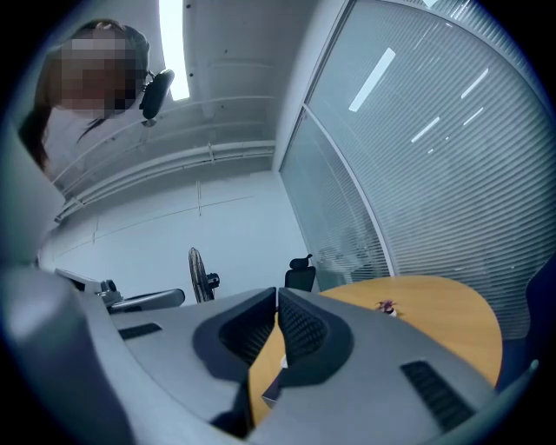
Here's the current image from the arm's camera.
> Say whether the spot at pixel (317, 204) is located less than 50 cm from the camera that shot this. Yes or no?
No
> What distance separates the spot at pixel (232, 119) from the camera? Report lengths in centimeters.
~178.7 cm
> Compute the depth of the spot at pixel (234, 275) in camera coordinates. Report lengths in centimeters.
~159.7 cm
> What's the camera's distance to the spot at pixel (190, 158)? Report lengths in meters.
~1.540 m
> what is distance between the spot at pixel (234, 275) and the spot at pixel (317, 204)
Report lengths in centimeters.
~134.6 cm
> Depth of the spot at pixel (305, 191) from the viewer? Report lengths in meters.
~1.462 m
